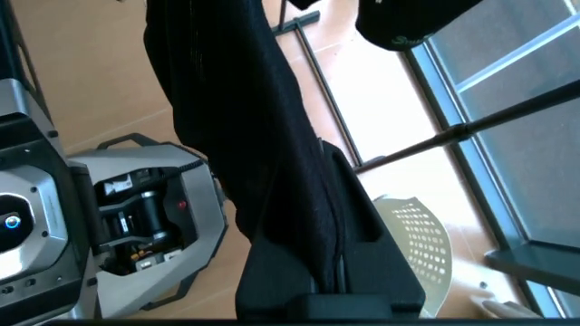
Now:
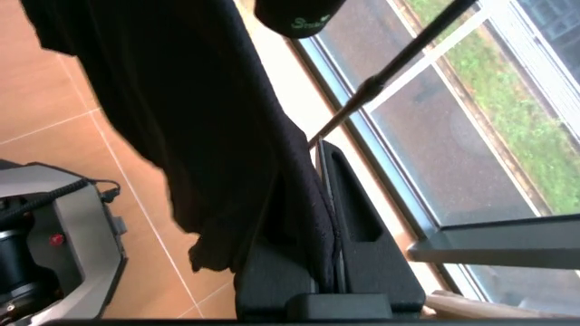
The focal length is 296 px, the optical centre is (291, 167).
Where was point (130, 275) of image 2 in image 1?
[227, 234]
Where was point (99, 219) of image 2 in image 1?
[210, 192]
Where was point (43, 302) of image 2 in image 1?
[170, 245]
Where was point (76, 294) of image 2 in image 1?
[193, 246]
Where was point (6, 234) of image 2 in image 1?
[150, 193]
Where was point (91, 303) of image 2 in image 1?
[202, 255]
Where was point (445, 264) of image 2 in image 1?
[527, 279]
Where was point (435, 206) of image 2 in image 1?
[527, 217]
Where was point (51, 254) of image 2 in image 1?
[177, 214]
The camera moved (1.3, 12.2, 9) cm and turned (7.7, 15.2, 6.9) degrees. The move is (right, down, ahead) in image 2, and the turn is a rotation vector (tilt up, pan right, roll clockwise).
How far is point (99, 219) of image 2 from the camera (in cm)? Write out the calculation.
Same point in image 1: (210, 192)
Lens distortion: small
Without the rotation = (210, 192) rotated by (-7.7, -15.2, -6.9) degrees = (120, 255)
Disparity in y = 255 - 219 = 36 px
Pixels from centre = 255 - 167 = 88 px
Depth = (focal length * move down - pixels from centre * move ahead) / disparity = (296 * 12.2 - 88 * 9) / 36 = (3611.2 - 792) / 36 = 2819.2 / 36 = 78.3 cm
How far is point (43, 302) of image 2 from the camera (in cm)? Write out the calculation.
Same point in image 1: (170, 245)
Lens distortion: small
Without the rotation = (170, 245) rotated by (-7.7, -15.2, -6.9) degrees = (70, 330)
Disparity in y = 330 - 302 = 28 px
Pixels from centre = 330 - 167 = 163 px
Depth = (focal length * move down - pixels from centre * move ahead) / disparity = (296 * 12.2 - 163 * 9) / 28 = (3611.2 - 1467) / 28 = 2144.2 / 28 = 76.6 cm
